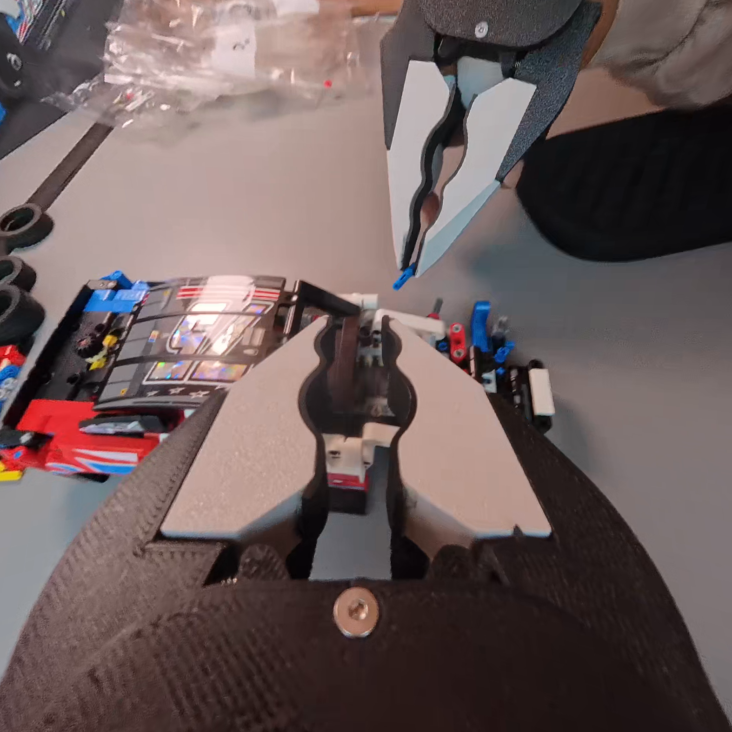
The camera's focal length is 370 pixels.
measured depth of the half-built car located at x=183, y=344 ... 17.3 centimeters
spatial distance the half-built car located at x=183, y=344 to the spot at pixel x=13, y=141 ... 45.1 centimeters
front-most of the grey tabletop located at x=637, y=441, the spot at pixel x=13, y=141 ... the grey tabletop located at x=637, y=441
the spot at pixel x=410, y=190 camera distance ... 20.1 centimeters
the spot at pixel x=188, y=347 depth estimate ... 17.2 centimeters
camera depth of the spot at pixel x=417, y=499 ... 7.0 centimeters
